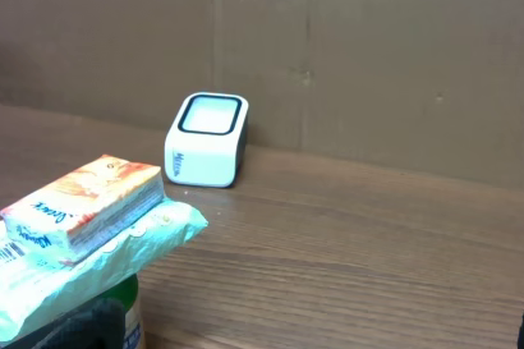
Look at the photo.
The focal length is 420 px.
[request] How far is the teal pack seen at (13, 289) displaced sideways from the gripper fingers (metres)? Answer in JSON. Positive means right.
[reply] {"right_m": -0.155}
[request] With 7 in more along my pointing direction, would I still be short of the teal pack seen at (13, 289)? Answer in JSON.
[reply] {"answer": false}
